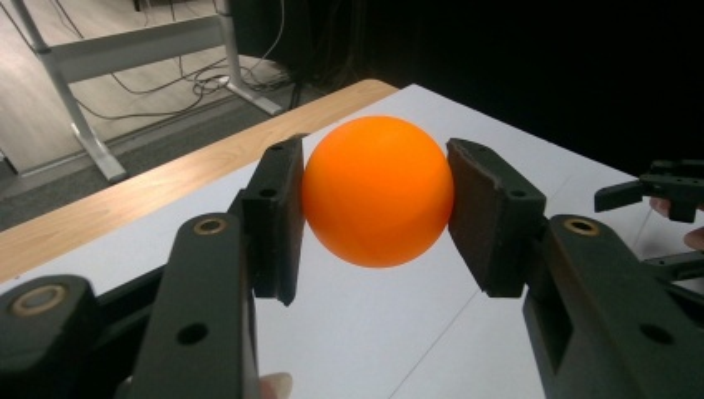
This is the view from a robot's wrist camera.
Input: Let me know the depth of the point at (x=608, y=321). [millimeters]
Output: 54 millimeters
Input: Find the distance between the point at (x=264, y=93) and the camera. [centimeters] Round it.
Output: 211 centimeters
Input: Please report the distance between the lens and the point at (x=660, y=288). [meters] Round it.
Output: 0.06 meters
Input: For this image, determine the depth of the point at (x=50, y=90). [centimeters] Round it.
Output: 201 centimeters
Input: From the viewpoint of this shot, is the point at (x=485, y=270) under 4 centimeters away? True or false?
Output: false
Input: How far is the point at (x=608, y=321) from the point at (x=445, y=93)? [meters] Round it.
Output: 1.51 meters
